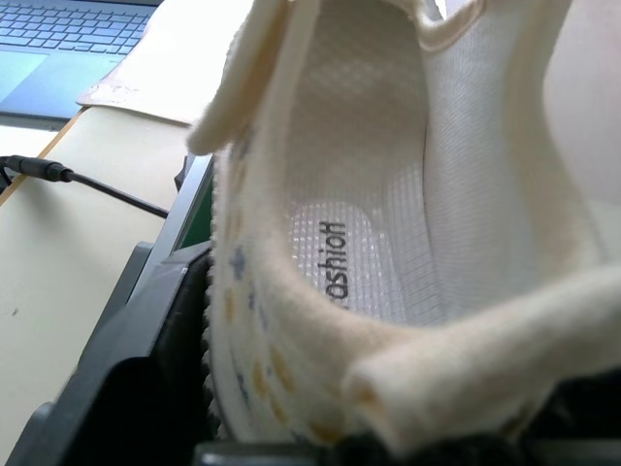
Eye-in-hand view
The point at <228, 119> has a depth from the camera of 69mm.
The segment joining the point at <359, 246> and the point at <253, 94> has a length of 44mm.
Between the point at <539, 83> and the point at <83, 204>, the distance is 191mm.
In this image, the point at <83, 204> is behind the point at <539, 83> by roughly 113mm.
The camera is separated from the point at <401, 136> by 101mm.
In camera coordinates, the point at <253, 94> has a depth of 67mm.
The distance between the lens and the point at <359, 246> is 93mm.
A string stretched from the point at <212, 359> to the point at <401, 136> would measure 72mm.
